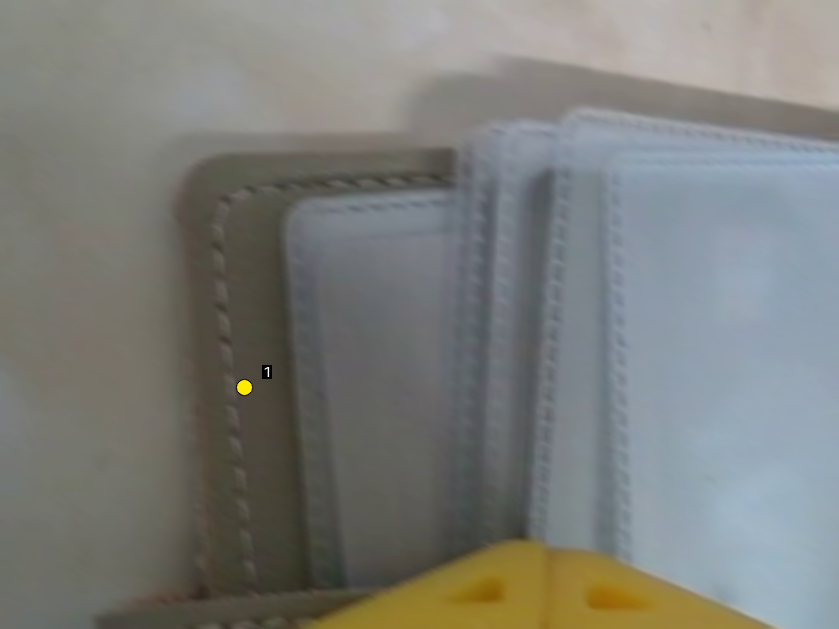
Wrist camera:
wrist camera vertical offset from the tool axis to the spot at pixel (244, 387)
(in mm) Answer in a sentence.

The TCP, moving up or down in the tool frame to center on the spot at pixel (244, 387), needs to go 22 mm up.

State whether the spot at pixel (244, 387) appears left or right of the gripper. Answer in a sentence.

In this image, the spot at pixel (244, 387) sits on the gripper's left.

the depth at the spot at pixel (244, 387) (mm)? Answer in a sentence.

The range from the camera to the spot at pixel (244, 387) is 88 mm.

